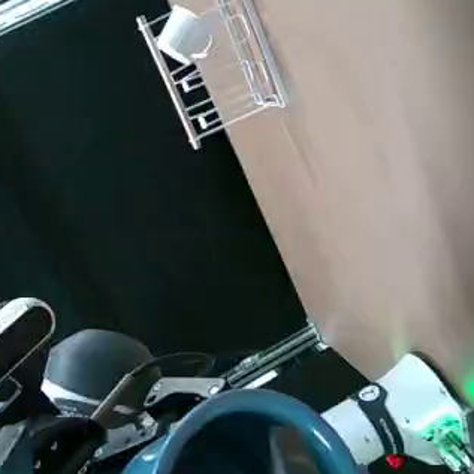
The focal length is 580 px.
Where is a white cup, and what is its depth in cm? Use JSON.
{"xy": [184, 39], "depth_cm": 95.4}
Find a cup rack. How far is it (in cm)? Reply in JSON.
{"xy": [239, 62], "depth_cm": 113.1}
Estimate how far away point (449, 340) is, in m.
0.899
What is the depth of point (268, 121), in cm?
118.6
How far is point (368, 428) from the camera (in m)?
0.965
